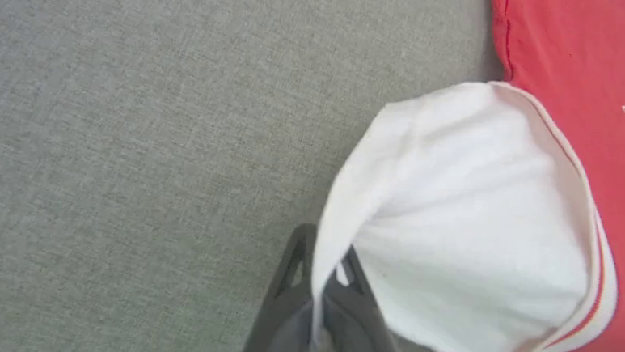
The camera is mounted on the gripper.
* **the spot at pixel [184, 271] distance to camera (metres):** 0.148
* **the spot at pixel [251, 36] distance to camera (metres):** 0.194
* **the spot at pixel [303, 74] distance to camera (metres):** 0.196
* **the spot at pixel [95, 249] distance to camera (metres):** 0.141
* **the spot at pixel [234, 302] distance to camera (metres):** 0.151
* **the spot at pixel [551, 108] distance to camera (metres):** 0.222
